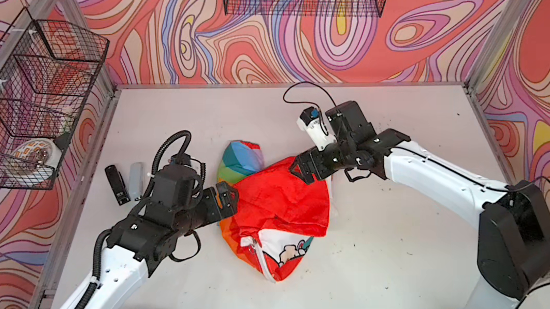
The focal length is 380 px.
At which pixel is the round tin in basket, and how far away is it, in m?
(37, 158), 0.717 m
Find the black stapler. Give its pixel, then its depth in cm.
(116, 182), 96.6 cm
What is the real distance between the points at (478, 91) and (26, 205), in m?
1.327
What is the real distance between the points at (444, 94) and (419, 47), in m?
0.196
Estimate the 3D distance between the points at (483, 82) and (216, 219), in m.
0.984
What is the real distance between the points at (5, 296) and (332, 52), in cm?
101.3
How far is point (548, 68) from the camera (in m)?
0.908
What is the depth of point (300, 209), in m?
0.860
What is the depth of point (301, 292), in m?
0.835
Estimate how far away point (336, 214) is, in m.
0.934
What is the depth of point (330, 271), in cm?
86.2
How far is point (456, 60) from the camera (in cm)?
120.1
